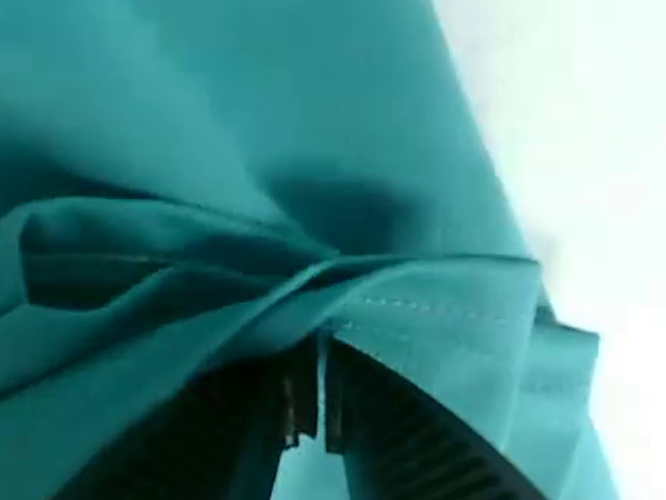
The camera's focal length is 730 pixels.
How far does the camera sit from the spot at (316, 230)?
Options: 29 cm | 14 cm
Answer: 14 cm
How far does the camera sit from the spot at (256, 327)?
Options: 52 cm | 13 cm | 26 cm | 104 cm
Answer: 13 cm
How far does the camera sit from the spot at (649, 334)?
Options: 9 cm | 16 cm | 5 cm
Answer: 16 cm
